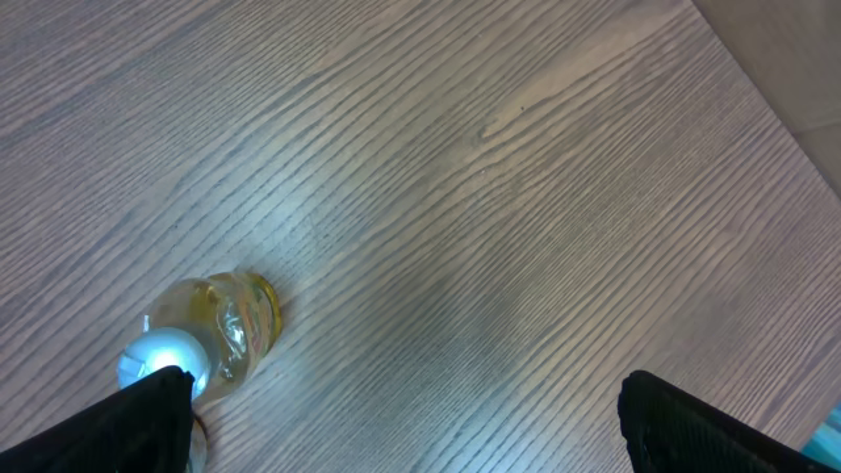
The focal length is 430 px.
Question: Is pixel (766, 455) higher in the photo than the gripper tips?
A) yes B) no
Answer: B

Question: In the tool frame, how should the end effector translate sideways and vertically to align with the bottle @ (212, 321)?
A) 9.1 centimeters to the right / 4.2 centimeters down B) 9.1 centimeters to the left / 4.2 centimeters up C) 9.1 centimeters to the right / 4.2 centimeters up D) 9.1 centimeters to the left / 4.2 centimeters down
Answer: D

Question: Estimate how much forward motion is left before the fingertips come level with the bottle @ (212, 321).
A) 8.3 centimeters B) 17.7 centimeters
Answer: A

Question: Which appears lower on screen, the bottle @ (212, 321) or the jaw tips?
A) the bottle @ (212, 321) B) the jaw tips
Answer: B

